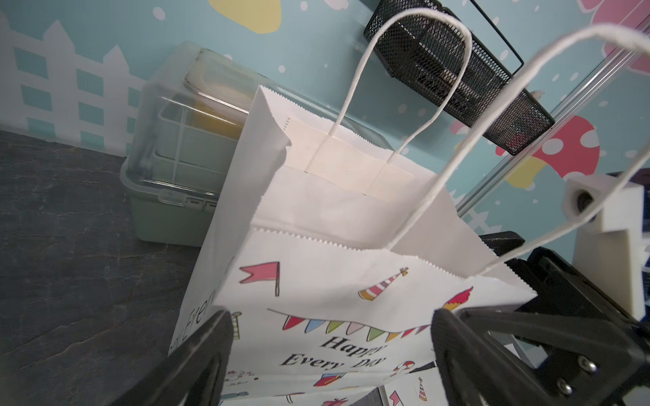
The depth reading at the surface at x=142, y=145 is 0.222 meters.
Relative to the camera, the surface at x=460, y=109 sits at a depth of 0.362 meters.
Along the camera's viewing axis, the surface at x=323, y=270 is 0.097 meters out.
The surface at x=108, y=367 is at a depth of 0.219 meters.
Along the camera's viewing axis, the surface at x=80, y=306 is 0.239 meters out.
